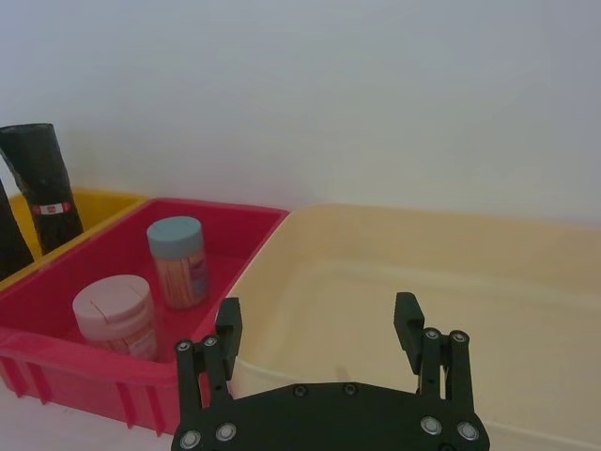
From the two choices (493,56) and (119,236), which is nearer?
(493,56)

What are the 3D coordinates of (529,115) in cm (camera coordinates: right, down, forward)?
(20.6, -10.0, 33.2)

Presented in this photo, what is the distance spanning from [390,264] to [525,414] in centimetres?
18.5

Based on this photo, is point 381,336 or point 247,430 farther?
point 381,336

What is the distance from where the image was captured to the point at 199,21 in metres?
0.372

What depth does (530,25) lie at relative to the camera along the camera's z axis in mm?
305

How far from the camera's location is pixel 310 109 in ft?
1.253

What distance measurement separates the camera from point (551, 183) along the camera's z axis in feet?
1.149

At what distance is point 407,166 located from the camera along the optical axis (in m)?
0.381

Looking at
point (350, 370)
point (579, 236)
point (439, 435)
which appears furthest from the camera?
point (579, 236)

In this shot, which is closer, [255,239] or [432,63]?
[432,63]

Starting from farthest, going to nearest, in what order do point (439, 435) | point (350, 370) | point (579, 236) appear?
point (579, 236), point (350, 370), point (439, 435)

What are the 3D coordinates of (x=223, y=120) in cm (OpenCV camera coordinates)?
(-8.7, -11.7, 41.2)

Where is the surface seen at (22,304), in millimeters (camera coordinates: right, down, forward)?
(-219, 62, 286)

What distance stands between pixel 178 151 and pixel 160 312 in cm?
18.8

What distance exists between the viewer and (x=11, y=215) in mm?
341

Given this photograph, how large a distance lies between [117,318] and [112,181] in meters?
0.284

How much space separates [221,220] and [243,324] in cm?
16.4

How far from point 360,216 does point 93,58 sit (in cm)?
34.5

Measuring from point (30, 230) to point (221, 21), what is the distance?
32.9 cm

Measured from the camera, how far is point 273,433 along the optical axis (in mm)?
97

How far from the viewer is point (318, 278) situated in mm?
402

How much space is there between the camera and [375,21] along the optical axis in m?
0.333
